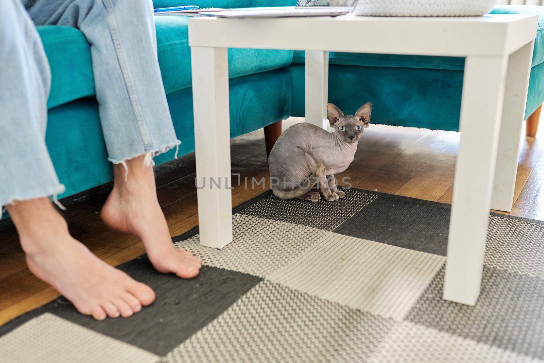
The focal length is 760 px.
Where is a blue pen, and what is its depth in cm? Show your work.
Location: (176, 9)
Opposite edges: (153, 11), (198, 6)
Apparent size = √((198 − 153)² + (11 − 6)²) = 45 px
Physical size ≈ 10.5 cm
Distance from the camera = focal length × physical size ÷ apparent size = 760 × 10.5 ÷ 45 = 177.3 cm
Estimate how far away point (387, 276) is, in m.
1.248
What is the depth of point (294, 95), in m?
1.829
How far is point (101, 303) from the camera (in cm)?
113.7
